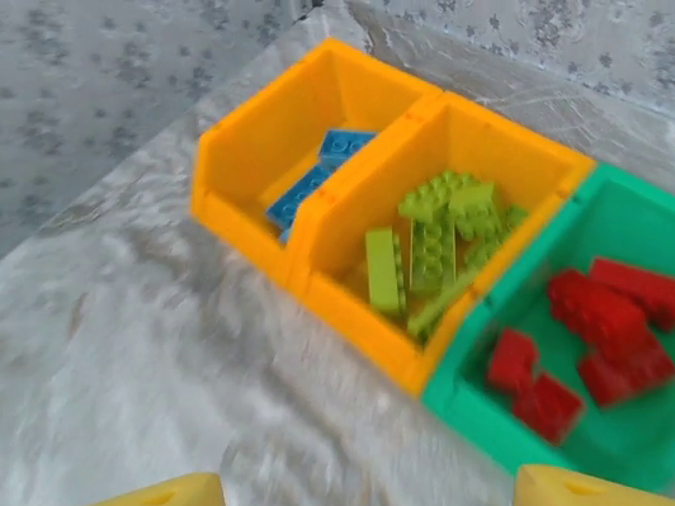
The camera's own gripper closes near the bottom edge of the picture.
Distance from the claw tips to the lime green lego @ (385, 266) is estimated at 10.1 in.
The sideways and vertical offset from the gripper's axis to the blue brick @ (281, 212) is 2.6 in to the left and 1.1 in down.
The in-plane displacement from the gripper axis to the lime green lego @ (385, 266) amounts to 0.6 in to the right and 2.0 in down.
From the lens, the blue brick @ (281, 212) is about 15.4 in away.
